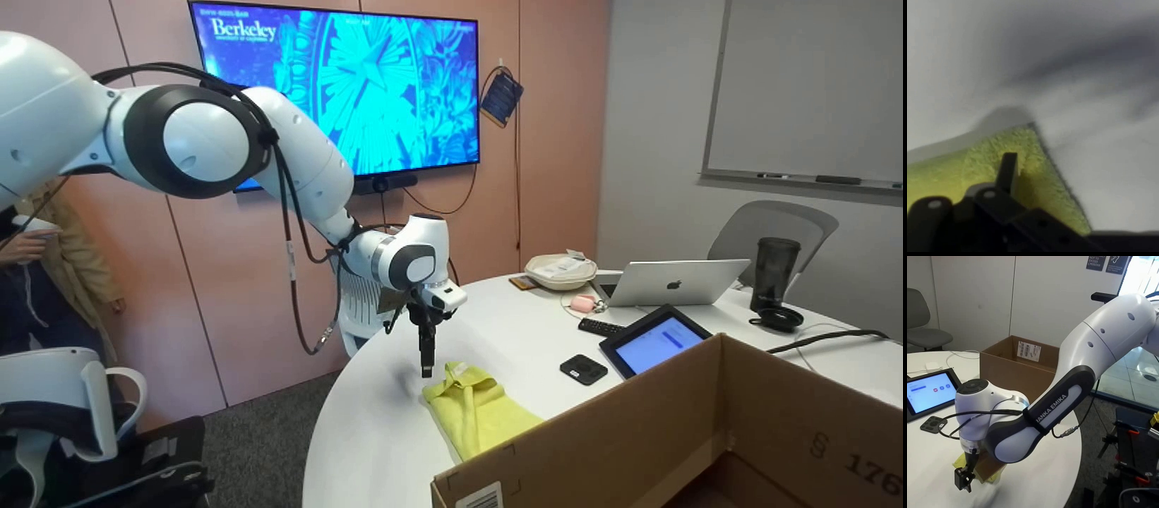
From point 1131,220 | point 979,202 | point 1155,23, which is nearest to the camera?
point 979,202

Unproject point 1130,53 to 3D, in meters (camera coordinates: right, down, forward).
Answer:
(0.064, -0.047, 0.197)

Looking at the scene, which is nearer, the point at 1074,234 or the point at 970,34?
the point at 1074,234

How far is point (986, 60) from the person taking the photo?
201mm

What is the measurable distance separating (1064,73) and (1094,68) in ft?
0.066

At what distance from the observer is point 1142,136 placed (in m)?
0.213

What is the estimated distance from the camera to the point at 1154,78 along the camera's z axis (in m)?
0.201

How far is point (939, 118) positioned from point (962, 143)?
0.92 inches

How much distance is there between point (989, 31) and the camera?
19.5cm

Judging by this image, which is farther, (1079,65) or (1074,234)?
(1079,65)

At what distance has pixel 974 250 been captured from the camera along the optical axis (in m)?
0.117

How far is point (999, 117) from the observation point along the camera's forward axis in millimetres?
212

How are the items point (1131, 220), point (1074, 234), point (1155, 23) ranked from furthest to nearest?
1. point (1131, 220)
2. point (1155, 23)
3. point (1074, 234)

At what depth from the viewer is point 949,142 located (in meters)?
0.218

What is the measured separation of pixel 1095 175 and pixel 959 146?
99 mm

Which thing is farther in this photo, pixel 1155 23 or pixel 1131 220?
pixel 1131 220

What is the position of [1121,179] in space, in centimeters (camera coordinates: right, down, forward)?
(6.5, 3.9, 22.3)

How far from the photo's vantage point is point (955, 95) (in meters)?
0.208

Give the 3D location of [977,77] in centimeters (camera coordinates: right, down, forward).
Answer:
(-3.7, -3.3, 20.4)

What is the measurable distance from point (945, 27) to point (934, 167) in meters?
0.091

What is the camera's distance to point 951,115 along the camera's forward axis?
0.696 feet
